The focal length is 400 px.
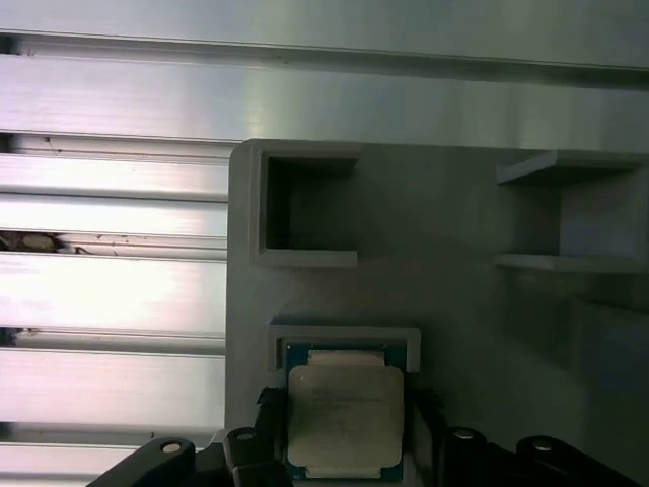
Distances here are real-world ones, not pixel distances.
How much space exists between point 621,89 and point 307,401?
182 millimetres

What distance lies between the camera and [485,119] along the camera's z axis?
16.5 cm

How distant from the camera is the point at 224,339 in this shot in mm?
166

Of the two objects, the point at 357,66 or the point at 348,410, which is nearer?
the point at 348,410

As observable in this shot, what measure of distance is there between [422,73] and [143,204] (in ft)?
0.417

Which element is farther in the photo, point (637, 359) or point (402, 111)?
point (402, 111)

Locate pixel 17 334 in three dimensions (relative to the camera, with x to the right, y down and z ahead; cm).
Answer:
(-12.8, 3.6, 16.6)

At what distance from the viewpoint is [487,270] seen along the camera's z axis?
6.36 inches

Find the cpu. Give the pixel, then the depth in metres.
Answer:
(345, 407), 0.141 metres

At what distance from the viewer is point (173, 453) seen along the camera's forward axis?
0.095m

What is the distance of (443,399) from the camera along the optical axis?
0.163m

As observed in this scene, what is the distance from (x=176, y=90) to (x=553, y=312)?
0.178 metres

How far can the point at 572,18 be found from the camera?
0.542 feet

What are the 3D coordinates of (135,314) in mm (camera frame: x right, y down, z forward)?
(-78, 27, 165)

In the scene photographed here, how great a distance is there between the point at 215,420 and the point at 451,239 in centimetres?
12.2

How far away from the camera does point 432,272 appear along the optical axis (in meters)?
0.161

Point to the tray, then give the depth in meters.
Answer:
(456, 336), 0.162 meters

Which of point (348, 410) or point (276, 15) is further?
point (276, 15)

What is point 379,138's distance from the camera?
6.46 inches
